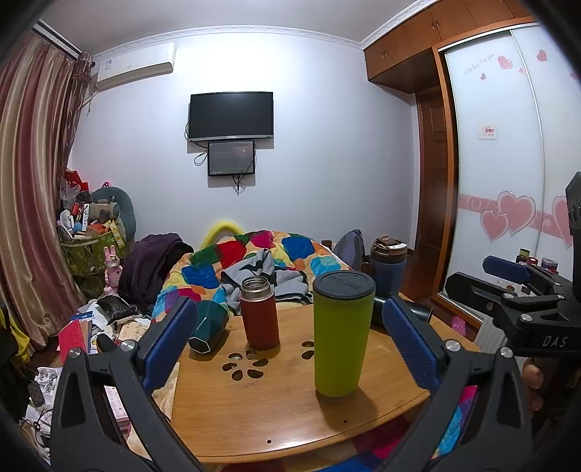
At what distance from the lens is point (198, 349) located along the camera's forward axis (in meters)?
0.34

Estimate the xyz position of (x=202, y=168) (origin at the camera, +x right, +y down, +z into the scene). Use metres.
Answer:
(-0.772, -0.586, 1.794)

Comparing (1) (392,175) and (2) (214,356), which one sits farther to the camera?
(1) (392,175)

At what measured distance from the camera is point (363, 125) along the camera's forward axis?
206.9 cm

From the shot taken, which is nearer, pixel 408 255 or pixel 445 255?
pixel 445 255

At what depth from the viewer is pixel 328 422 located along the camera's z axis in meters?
0.21

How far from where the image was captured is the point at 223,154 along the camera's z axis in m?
1.75

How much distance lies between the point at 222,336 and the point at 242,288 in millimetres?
141

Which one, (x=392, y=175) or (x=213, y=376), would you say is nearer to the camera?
(x=213, y=376)

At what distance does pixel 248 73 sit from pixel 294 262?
5.870ft

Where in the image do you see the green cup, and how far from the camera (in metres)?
(343, 334), 0.205 metres

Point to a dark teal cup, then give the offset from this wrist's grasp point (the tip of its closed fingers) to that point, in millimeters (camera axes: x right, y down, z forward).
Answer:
[209,329], offset (-143, 130, 219)

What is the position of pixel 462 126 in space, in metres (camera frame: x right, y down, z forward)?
(1.216, -0.771, 1.087)

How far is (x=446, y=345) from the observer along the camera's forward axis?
0.211 feet

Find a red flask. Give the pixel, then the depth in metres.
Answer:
(259,312), 0.342 metres

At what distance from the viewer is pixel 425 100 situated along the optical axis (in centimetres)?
193.5

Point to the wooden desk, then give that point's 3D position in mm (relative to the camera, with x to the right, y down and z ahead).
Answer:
(276, 418), at (-19, 240, 219)

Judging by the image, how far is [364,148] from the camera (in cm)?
213.1

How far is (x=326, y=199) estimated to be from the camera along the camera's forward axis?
7.080ft

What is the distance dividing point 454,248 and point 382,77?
73.98 inches

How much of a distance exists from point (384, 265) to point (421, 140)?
254.4 centimetres
